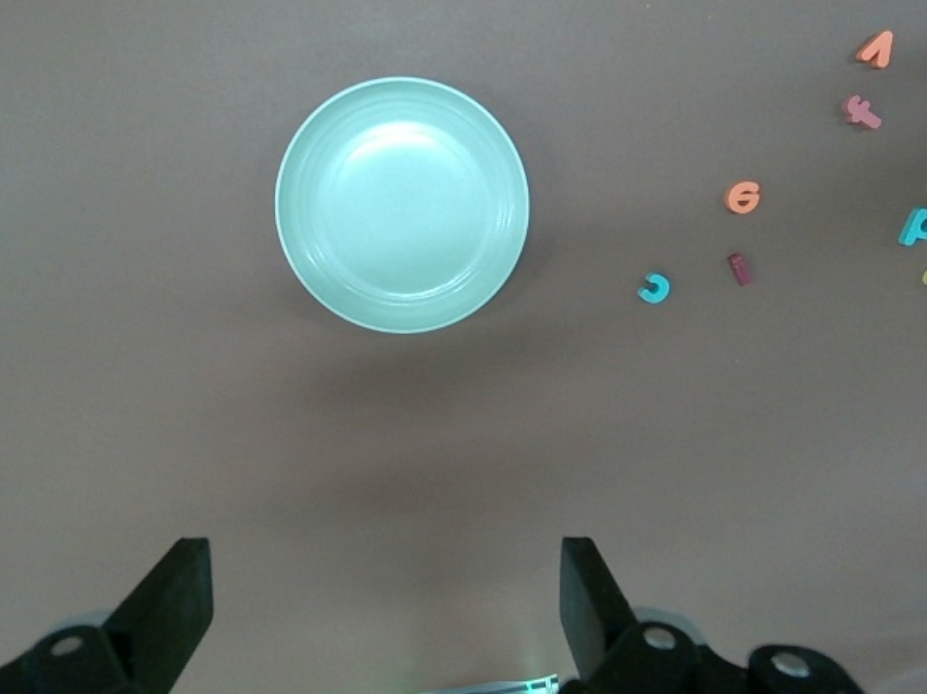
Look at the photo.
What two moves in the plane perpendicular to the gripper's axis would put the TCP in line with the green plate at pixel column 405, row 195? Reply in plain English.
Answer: Aligning the claw with the green plate at pixel column 405, row 195 in the gripper frame takes 0.6 centimetres left and 13.4 centimetres up.
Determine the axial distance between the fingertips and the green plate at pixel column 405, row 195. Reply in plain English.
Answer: Projected onto the approach axis, the distance from the fingertips to the green plate comes to 34.2 centimetres.
